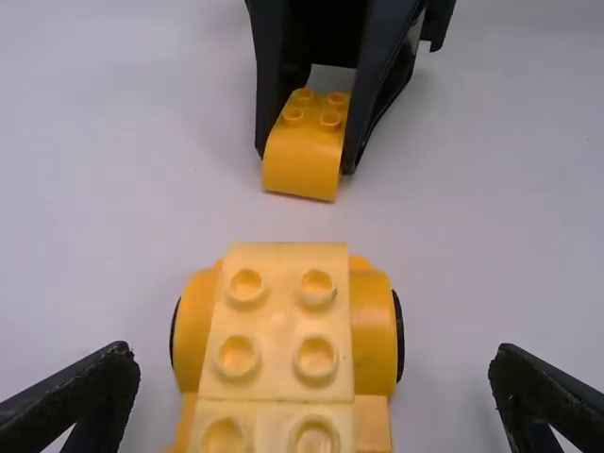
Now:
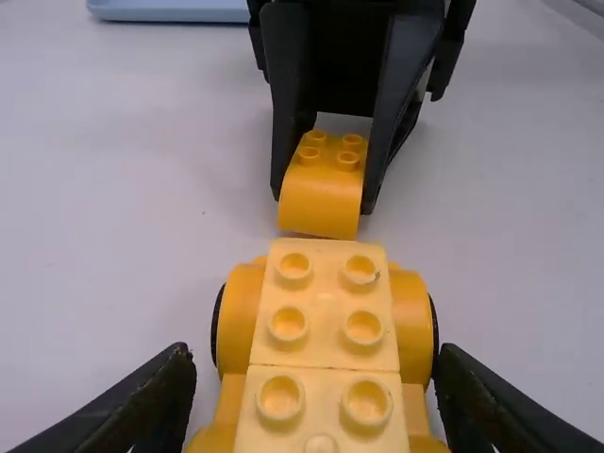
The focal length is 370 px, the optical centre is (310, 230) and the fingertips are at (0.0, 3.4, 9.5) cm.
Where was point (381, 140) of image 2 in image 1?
[362, 103]
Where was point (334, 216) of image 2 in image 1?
[314, 179]
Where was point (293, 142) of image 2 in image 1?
[278, 102]
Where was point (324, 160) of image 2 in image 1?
[307, 122]
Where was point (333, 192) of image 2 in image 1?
[313, 155]
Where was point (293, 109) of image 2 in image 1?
[276, 69]
